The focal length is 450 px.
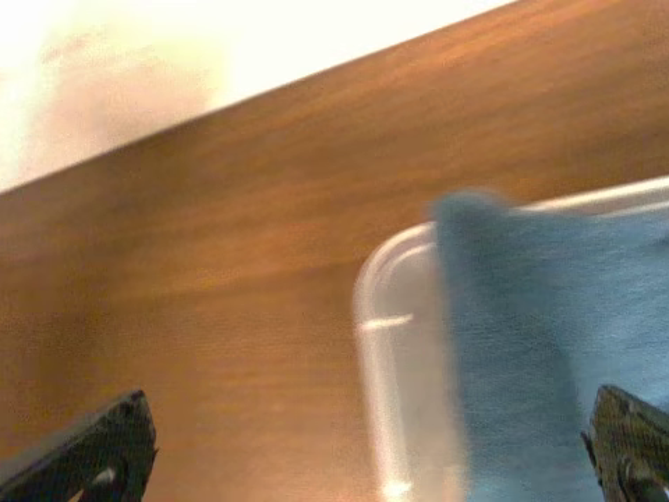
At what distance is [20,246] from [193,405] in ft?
0.98

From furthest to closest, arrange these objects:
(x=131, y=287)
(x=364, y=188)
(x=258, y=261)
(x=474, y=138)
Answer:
(x=131, y=287) → (x=258, y=261) → (x=364, y=188) → (x=474, y=138)

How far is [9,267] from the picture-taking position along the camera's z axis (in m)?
0.53

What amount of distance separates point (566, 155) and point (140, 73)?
303mm

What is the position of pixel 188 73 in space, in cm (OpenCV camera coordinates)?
(-10.7, -13.2, 34.8)

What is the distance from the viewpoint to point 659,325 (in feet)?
0.68

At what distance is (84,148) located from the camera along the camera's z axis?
1.509 ft

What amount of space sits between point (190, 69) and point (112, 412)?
0.31m

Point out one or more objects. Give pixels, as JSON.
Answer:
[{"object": "bin", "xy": [372, 335]}]

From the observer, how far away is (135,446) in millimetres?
92

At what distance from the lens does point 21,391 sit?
1.634ft

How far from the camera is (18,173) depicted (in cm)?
50.4

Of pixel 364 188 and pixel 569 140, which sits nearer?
pixel 569 140

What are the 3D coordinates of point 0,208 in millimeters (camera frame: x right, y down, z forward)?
(-379, -49, 551)

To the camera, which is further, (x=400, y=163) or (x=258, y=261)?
(x=258, y=261)

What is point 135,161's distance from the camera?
449 millimetres

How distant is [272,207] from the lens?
1.202 ft

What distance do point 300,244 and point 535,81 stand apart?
199mm
